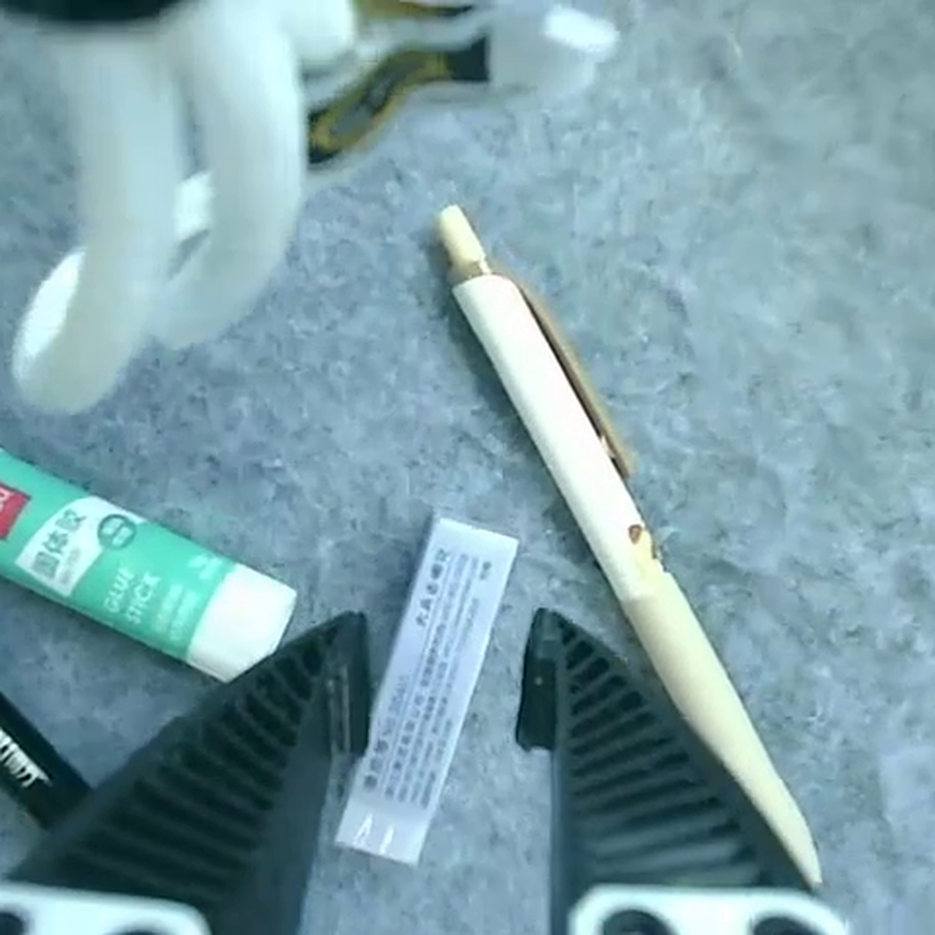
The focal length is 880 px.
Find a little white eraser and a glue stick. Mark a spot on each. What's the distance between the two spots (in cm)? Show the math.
Little white eraser: at (431, 704), depth ~ 15.4 cm
Glue stick: at (57, 556), depth ~ 15.0 cm
Difference in the image plane ~ 6.9 cm
Depth difference = 15.4 - 15.0 = 0.4 cm
Distance = sqrt(difference in the image plane**2 + depth difference**2) = sqrt(6.9**2 + 0.4**2) = 6.9 cm
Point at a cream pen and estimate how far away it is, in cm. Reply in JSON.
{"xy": [593, 507], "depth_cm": 15.8}
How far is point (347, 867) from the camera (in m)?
0.168
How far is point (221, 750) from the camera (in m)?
0.099
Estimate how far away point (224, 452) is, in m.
0.167
